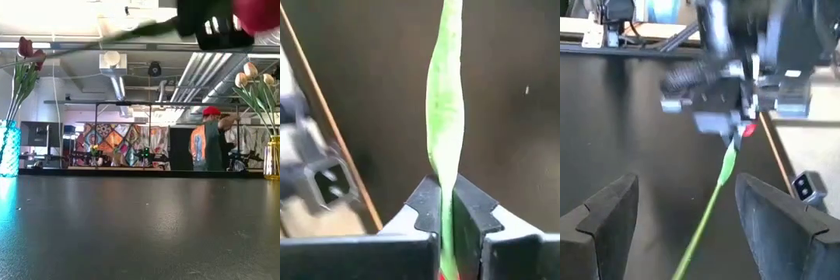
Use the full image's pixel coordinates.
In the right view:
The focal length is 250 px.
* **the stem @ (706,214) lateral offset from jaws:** Right 5.6 cm
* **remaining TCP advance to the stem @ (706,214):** 26.6 cm
